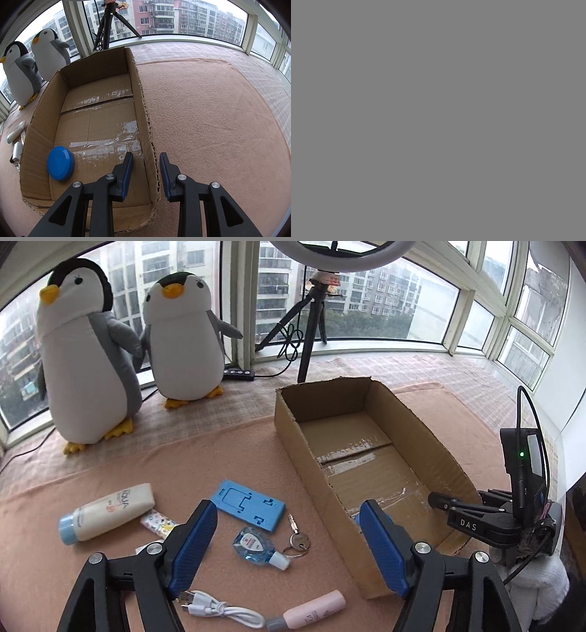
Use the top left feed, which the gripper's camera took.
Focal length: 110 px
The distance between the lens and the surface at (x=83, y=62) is 7in.
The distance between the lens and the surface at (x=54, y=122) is 6in.
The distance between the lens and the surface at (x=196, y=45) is 13in.
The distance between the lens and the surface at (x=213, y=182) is 3in.
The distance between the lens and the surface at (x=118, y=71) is 8in.
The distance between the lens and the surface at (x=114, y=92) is 8in.
